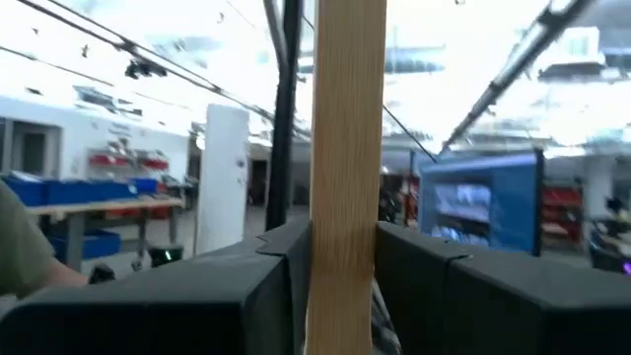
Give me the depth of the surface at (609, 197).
3.81 meters.
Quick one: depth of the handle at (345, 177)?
0.10 meters.
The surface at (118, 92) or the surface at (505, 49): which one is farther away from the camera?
The surface at (118, 92).
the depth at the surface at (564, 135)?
3.91 meters.
